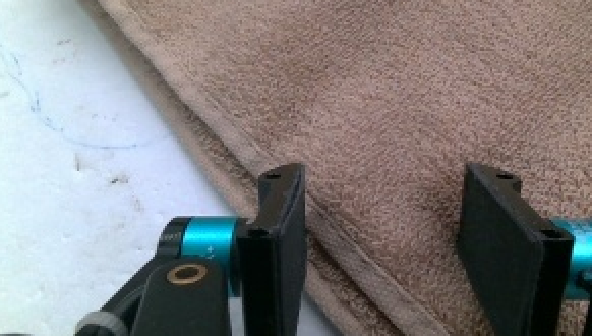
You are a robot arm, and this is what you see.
Point (426, 174) has a depth from the camera of 99 mm.
The straight-line distance between point (446, 322) and point (413, 170) is 34 mm.
In terms of distance to the camera, between point (334, 47) and point (413, 170) the larger belongs to point (334, 47).
